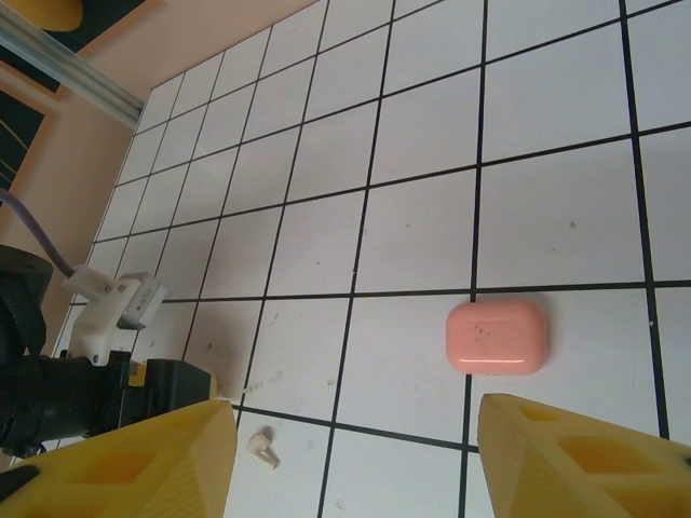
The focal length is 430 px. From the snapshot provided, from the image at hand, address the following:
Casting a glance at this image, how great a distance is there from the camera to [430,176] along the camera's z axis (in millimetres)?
346

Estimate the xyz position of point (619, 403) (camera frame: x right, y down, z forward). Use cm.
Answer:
(14.5, 7.4, 22.3)

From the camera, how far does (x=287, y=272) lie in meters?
0.399

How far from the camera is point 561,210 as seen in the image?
277 millimetres

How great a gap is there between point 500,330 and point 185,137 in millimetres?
540

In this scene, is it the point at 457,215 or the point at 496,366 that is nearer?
the point at 496,366

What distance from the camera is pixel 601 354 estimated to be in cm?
23.6

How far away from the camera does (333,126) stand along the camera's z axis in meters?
0.438

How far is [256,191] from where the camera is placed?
47.2 centimetres

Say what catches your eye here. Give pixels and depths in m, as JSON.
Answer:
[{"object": "salmon-pink rounded block", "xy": [497, 338], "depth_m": 0.250}]

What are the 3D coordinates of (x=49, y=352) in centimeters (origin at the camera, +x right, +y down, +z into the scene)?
(-43.5, 13.1, 62.0)

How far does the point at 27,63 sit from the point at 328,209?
63.0 centimetres

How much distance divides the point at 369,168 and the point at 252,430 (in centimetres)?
24.8

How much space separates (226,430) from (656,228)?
0.859ft

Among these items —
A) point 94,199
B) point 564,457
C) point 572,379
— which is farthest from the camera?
point 94,199

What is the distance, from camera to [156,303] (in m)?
0.341

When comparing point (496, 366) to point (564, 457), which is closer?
point (564, 457)

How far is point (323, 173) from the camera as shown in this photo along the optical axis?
42.1cm
